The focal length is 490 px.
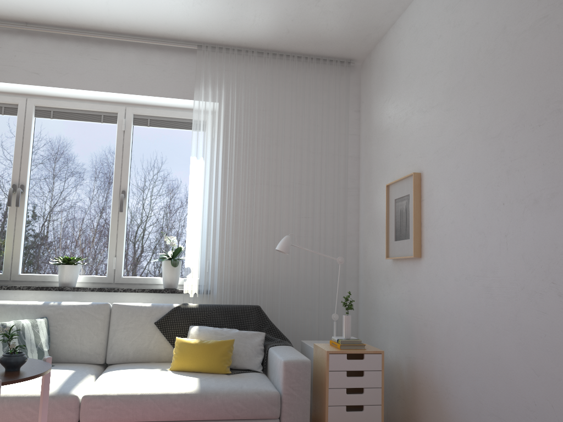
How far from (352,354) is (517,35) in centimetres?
202

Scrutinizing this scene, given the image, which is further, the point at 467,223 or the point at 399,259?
the point at 399,259

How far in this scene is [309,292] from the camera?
151 inches

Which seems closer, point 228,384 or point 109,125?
point 228,384

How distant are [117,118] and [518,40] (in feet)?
9.97

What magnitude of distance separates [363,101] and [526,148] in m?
2.21

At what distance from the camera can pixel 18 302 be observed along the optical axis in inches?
128

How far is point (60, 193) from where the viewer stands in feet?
12.8

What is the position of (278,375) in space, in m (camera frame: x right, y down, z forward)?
(-0.02, 0.89, 2.79)

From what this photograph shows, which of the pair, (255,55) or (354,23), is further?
(255,55)

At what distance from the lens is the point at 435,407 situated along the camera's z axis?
2.70 meters

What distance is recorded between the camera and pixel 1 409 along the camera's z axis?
2.41 meters

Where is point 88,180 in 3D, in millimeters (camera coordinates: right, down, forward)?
(-1566, -316, 3951)

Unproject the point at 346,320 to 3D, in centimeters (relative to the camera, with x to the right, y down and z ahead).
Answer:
(39, 61, 295)

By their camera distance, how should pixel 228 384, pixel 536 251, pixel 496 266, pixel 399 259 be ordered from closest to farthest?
1. pixel 536 251
2. pixel 496 266
3. pixel 228 384
4. pixel 399 259

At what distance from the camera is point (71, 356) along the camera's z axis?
3168mm

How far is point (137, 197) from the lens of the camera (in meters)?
4.01

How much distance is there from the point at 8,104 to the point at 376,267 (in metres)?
3.16

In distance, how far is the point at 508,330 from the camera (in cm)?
212

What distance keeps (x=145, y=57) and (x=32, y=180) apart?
4.36ft

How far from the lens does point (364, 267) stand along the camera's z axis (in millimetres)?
3906

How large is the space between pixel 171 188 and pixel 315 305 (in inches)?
60.2

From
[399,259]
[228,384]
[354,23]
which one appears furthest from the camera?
[354,23]
